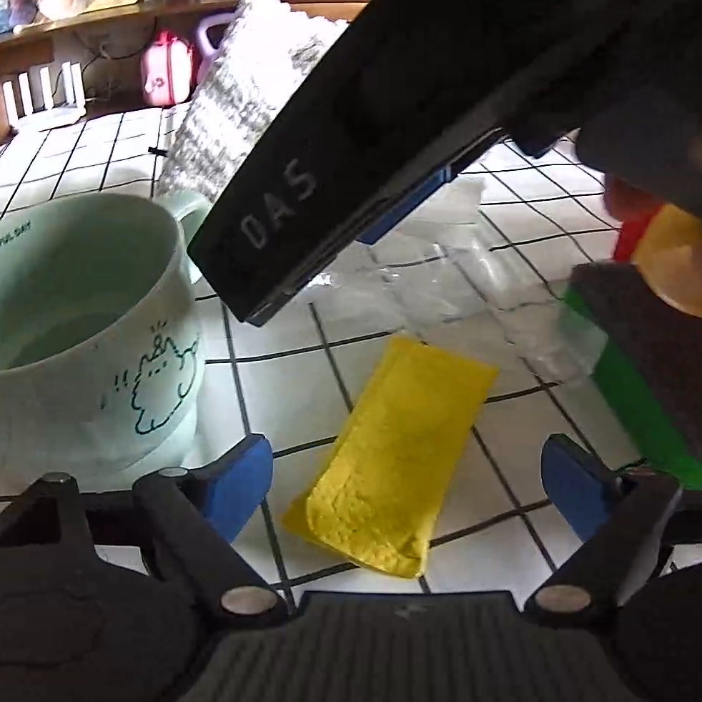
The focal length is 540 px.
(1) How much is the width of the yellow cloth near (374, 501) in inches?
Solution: It's about 1.5 in across.
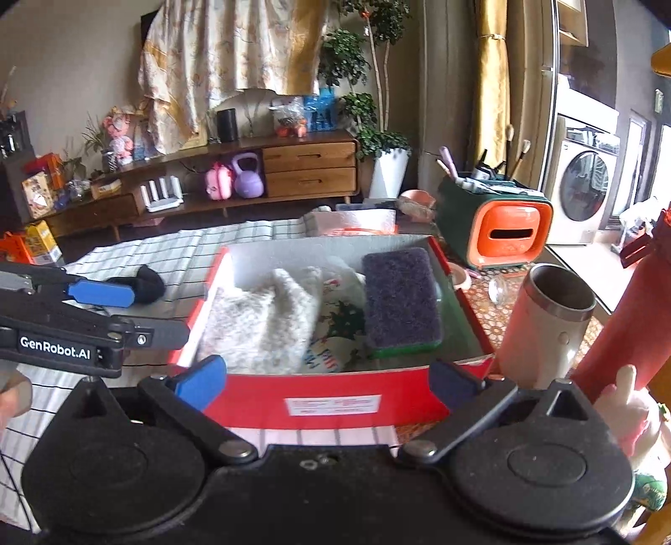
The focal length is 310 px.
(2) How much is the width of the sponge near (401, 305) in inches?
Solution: It's about 2.6 in across.
